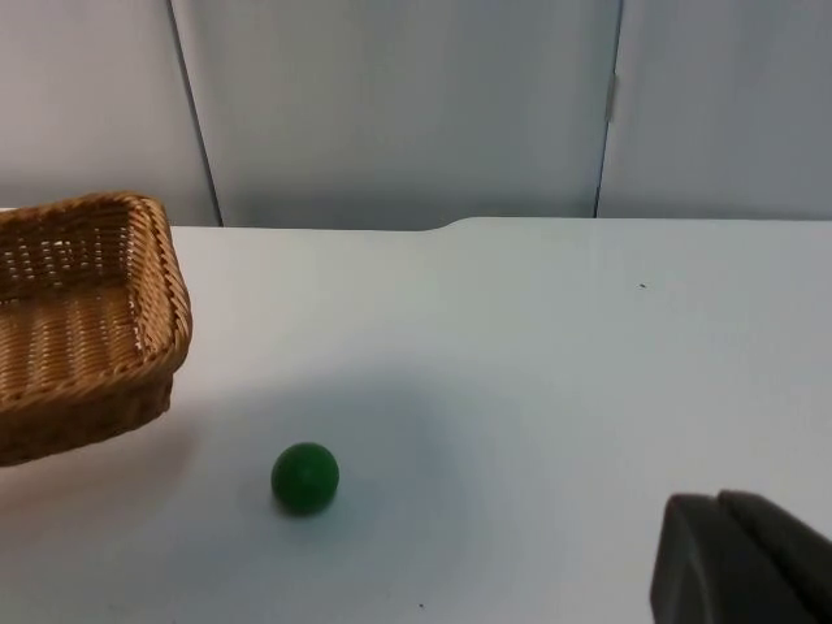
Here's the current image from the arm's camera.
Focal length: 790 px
Image-space vertical direction needed to move the basket near x=94, y=295 onto the green ball: up or down?
Answer:
down
At a 0.07 metres opening, is the green ball too wide for the gripper fingers? Write 1 for yes and 0 for no.
Answer:
0
The basket near x=94, y=295 stays where it is. Does the green ball need to be moved left or right to reach it?
Answer:
left
